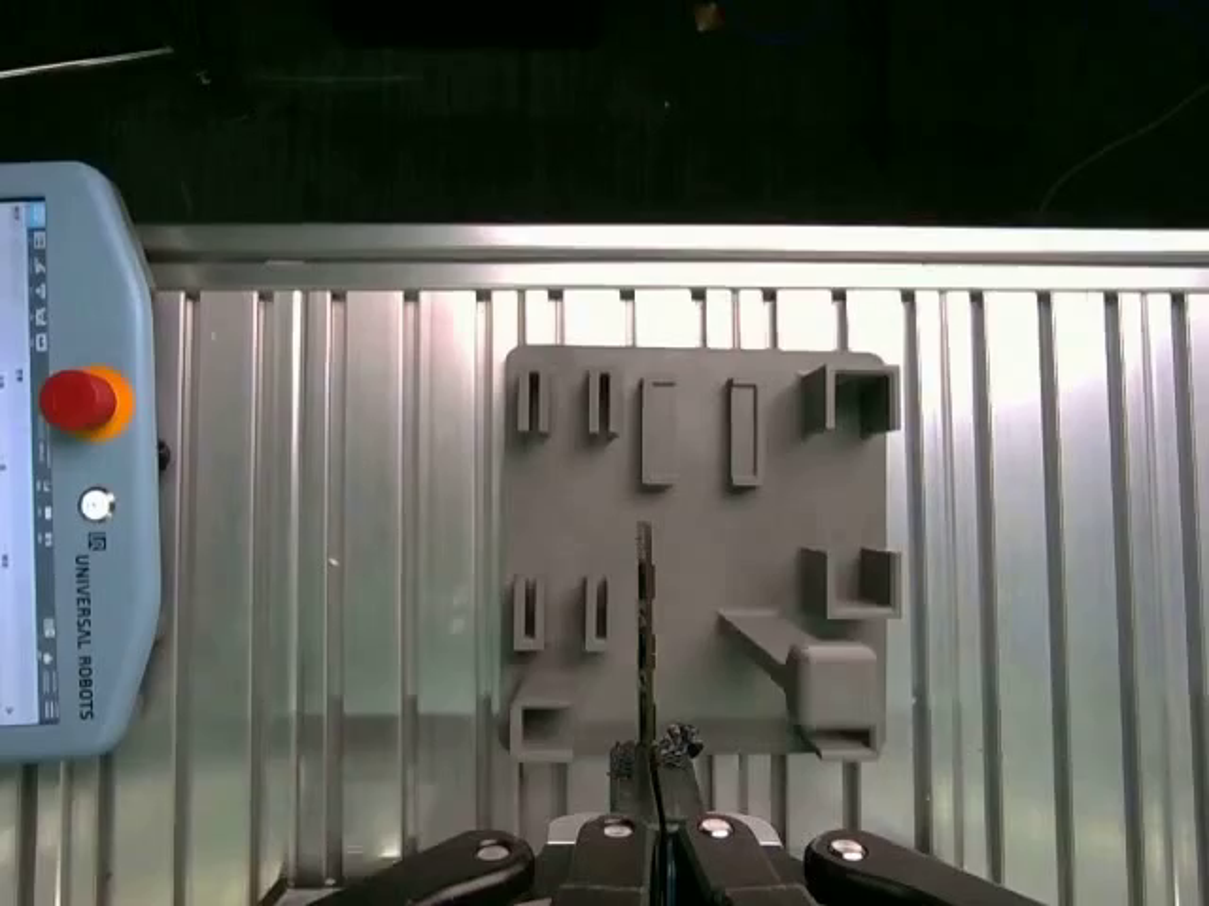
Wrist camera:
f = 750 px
If one were laid flat on top of the other, which could completely hide the other from above, the round red button at [78, 401] or the grey plastic holder plate at [749, 453]?
Answer: the grey plastic holder plate
At the same distance, could all of the round red button at [78, 401] be captured in a frame sized to just contain the grey plastic holder plate at [749, 453]?
Answer: yes
